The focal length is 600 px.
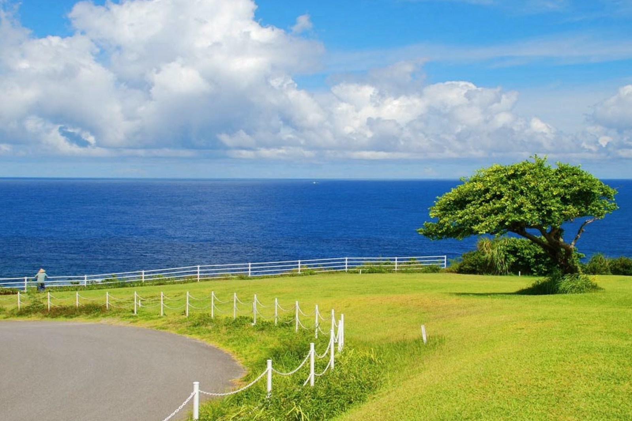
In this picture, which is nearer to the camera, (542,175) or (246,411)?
(246,411)

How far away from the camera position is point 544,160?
25.0m

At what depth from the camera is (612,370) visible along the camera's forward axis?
12.2 m

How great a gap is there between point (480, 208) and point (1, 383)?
57.8ft

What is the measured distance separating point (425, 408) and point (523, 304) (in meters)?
11.3

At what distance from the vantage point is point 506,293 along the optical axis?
26.4 metres

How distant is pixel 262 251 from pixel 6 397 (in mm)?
63992

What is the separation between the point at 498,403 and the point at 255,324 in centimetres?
1362

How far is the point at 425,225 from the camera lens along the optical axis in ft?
85.9

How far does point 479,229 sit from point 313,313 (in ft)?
24.6

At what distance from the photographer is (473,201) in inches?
989

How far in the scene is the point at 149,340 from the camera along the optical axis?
21.9 m

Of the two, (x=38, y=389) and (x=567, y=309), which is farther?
(x=567, y=309)

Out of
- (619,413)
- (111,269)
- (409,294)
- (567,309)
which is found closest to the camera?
(619,413)

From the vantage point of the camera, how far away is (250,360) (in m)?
18.7

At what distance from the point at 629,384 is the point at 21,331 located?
72.1ft

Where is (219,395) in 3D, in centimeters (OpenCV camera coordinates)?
(-203, 390, 1268)

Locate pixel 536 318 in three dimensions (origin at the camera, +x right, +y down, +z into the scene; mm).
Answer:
(6597, 3236, 17969)

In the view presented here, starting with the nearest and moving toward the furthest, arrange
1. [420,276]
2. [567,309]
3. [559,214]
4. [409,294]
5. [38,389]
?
1. [38,389]
2. [567,309]
3. [559,214]
4. [409,294]
5. [420,276]

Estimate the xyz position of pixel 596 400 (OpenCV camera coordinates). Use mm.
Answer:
(5023, 3409, 10750)

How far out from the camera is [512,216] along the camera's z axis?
76.1ft

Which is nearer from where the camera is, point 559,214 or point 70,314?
point 559,214

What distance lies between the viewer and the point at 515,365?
13070 millimetres
